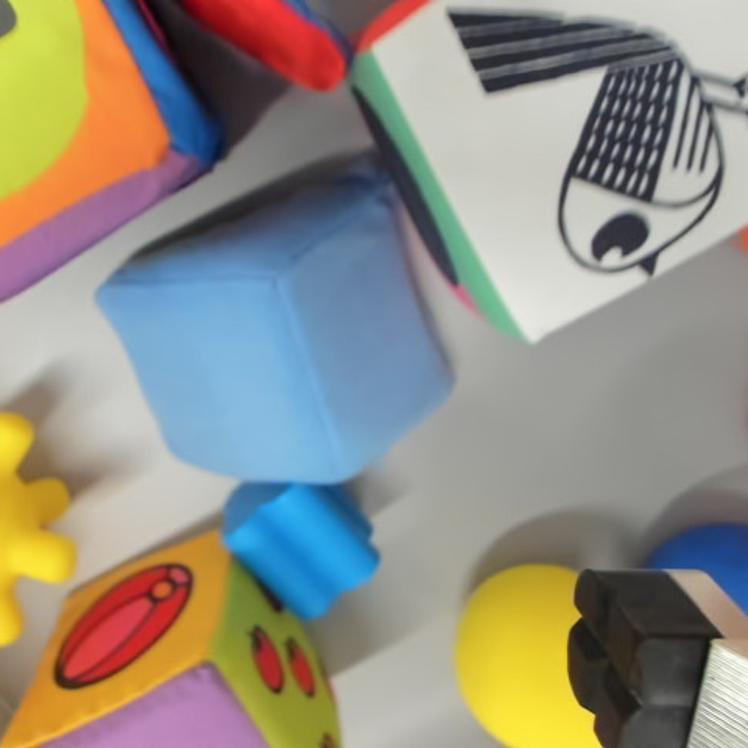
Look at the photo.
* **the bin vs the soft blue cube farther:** The bin.
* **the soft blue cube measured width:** 9.3cm.
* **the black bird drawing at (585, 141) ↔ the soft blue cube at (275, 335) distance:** 8.9cm.
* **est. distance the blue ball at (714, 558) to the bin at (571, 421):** 6.0cm.
